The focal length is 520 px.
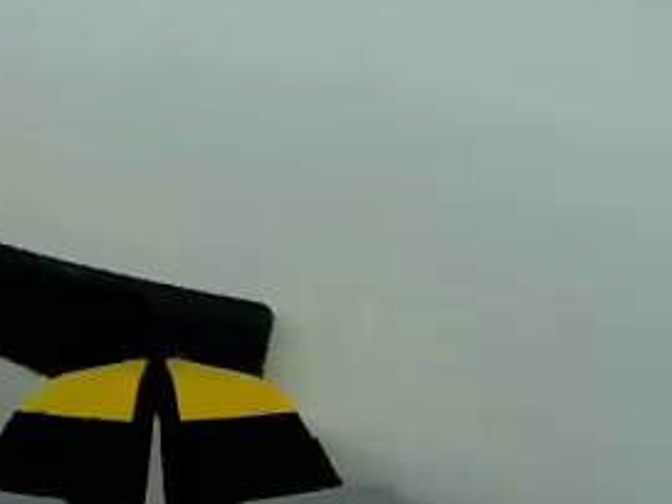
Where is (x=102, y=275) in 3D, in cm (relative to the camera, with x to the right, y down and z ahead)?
(-6.8, 0.9, 14.5)

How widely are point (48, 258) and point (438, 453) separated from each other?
136 mm

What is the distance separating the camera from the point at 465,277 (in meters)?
0.144

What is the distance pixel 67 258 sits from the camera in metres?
0.154

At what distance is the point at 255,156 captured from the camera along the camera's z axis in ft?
0.487

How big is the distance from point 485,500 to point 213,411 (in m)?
0.099

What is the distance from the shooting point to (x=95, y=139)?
0.502ft

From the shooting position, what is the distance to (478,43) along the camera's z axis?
0.142 m

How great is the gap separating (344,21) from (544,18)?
0.209ft

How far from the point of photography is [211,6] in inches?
5.84

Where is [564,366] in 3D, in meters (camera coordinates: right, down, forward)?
(0.069, 0.036, 0.142)

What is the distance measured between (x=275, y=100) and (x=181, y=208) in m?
0.043

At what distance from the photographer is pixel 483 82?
142mm

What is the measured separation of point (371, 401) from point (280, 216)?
0.060 metres

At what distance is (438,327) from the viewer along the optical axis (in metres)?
0.145

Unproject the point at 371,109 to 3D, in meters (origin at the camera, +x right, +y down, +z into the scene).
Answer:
(0.011, -0.039, 0.145)

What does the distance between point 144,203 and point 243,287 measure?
0.133ft

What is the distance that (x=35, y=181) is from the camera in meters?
0.155
